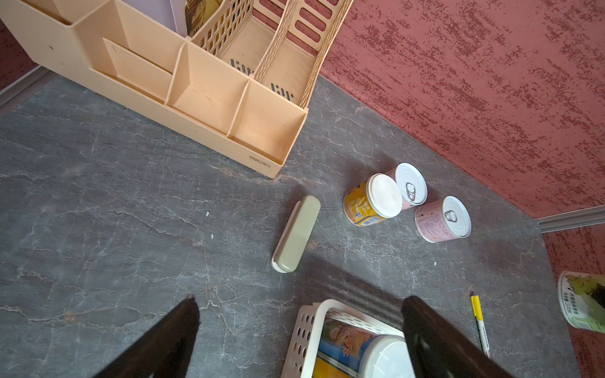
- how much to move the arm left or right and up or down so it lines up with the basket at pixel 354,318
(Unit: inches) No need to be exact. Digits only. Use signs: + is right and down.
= [+2, +5]
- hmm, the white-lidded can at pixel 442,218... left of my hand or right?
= right
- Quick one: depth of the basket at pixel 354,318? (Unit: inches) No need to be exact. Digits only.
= 9
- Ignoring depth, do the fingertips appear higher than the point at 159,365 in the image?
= yes
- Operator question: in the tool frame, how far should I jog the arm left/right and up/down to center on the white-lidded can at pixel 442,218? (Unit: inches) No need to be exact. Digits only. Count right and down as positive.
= [+10, +5]
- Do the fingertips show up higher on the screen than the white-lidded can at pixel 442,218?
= no
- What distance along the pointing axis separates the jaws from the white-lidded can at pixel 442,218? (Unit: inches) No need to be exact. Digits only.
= 10
